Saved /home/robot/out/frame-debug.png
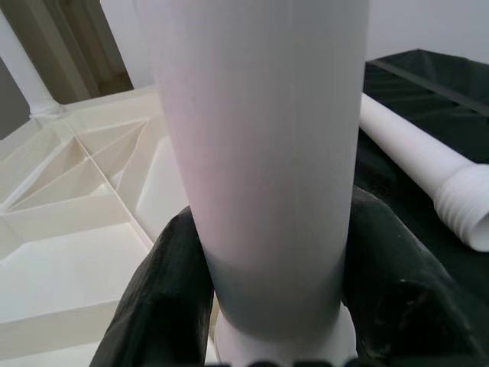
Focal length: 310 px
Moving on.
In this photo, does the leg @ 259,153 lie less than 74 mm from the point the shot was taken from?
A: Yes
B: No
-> A
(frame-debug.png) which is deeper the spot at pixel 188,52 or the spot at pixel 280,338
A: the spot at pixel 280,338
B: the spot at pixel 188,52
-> A
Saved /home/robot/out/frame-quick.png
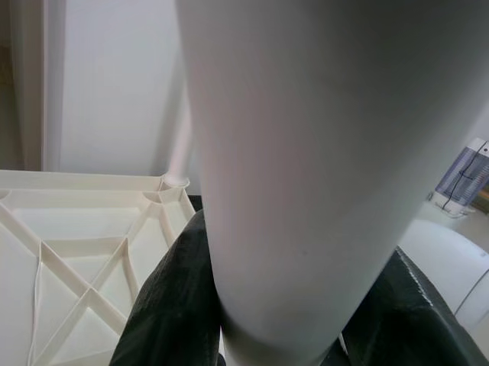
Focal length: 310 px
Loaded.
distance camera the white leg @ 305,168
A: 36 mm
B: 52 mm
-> B
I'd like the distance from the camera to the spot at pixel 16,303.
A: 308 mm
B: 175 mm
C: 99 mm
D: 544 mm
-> A
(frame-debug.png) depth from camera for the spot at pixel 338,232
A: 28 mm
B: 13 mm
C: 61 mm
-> C
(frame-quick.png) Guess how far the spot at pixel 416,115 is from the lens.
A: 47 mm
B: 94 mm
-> A
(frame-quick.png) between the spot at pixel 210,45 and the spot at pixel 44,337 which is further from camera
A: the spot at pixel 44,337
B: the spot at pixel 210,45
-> A
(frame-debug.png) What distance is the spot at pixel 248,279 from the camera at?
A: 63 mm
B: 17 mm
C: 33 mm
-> A
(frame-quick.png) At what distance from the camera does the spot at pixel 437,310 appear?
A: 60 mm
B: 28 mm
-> A
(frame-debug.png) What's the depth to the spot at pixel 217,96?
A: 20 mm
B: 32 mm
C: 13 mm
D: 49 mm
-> D
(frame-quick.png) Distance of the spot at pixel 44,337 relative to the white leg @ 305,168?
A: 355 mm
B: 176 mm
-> A
